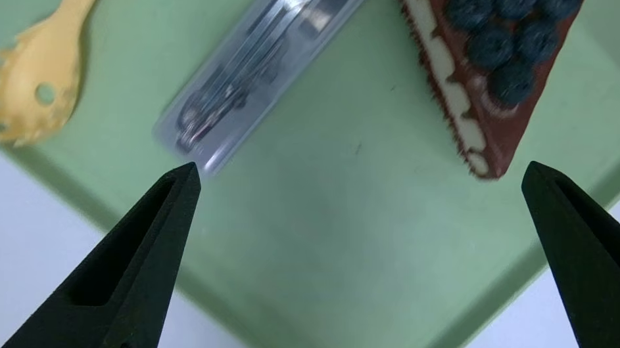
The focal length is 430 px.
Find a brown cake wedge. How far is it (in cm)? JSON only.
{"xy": [493, 5], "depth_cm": 15.3}
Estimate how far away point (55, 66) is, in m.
0.19
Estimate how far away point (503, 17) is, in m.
0.15
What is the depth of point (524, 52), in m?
0.15
